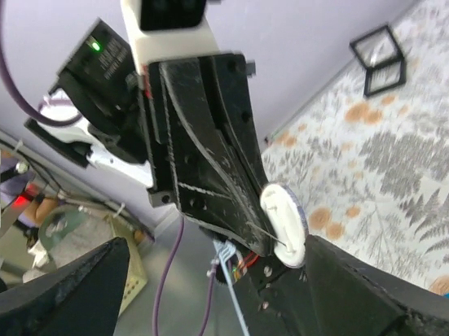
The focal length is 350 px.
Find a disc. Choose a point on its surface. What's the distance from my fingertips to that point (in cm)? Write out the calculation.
Where the fingertips would meet: pixel (215, 242), depth: about 14.9 cm
Disc: pixel (279, 203), depth: about 16.6 cm
Ahead = object depth - fingertip depth = 16.6 - 14.9 = 1.7 cm
Right of the fingertips: about 3.0 cm
Down from the fingertips: about -1.6 cm
Total distance = sqrt(ahead^2 + right^2 + down^2) = sqrt(1.7^2 + 3.0^2 + (-1.6)^2) = 3.8 cm
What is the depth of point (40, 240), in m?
0.890
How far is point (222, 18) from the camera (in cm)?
70.5
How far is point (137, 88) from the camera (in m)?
0.273
